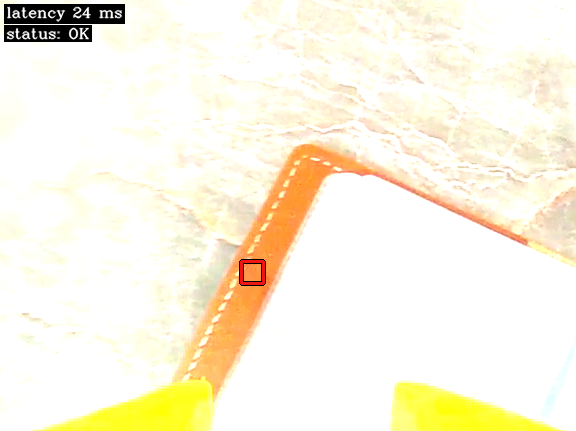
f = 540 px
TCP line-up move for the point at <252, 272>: left: 1.2 centimetres; up: 0.1 centimetres
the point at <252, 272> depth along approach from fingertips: 4.1 centimetres
